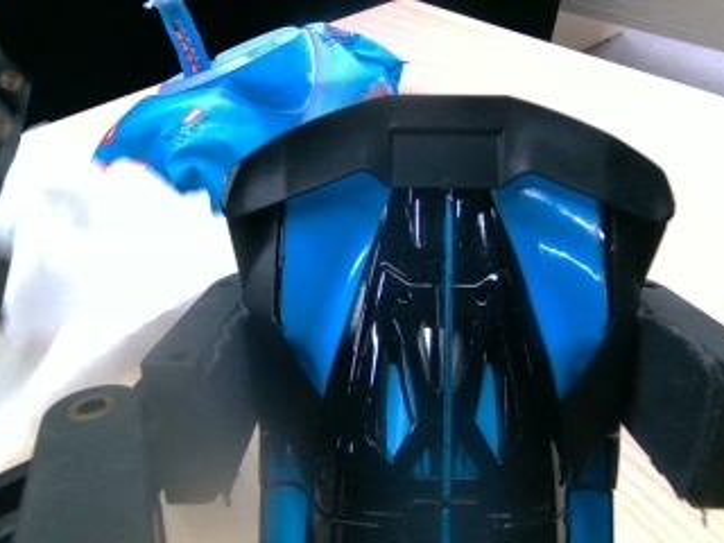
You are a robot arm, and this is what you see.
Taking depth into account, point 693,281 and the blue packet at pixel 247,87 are eleven inches apart.
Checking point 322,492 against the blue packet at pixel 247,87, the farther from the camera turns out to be the blue packet at pixel 247,87.
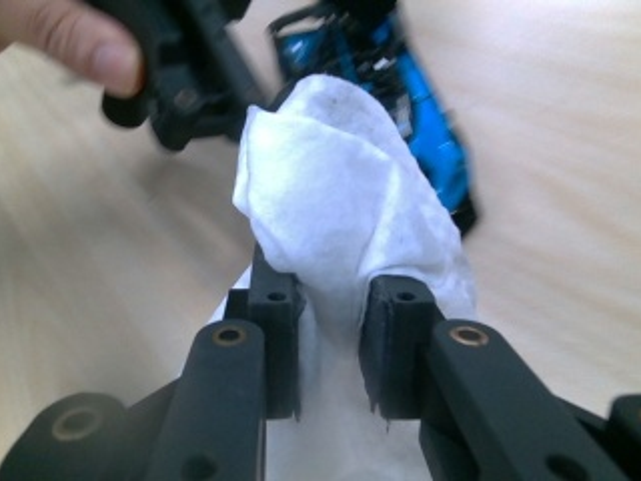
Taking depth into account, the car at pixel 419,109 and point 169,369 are six inches apart.
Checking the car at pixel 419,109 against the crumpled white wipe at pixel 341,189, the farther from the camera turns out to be the car.
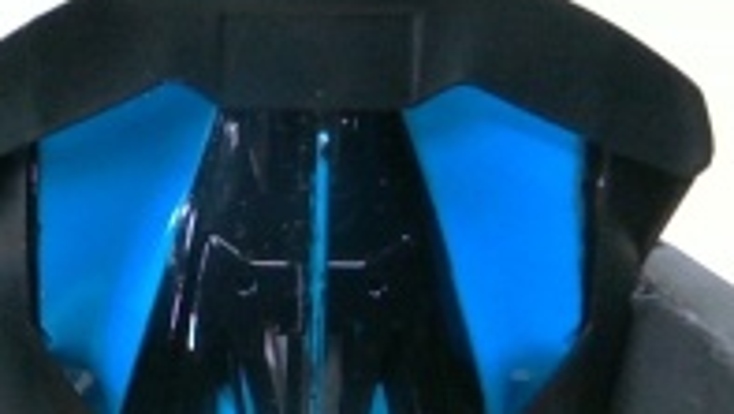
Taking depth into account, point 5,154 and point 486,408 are two inches apart.
